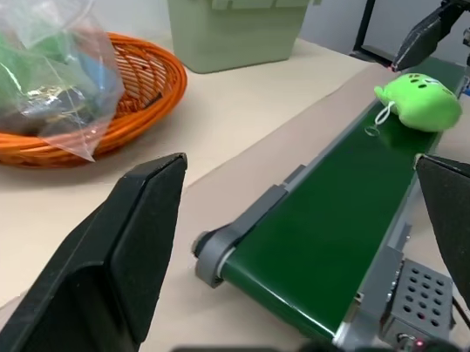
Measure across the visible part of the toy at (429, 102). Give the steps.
True span ≈ 8.0 cm
Edge pixels: (382, 102), (459, 102)
Span in pixels = 459 - 382 = 77 px
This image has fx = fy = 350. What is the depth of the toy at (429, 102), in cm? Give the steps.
Distance from the camera = focal length * true span / span in pixels = 350 * 8.0 / 77 = 36.4 cm
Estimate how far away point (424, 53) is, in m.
0.24
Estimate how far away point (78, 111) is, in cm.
29.1
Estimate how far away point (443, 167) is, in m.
0.09
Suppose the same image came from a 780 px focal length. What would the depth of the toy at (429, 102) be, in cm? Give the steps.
Distance from the camera = focal length * true span / span in pixels = 780 * 8.0 / 77 = 81.0 cm
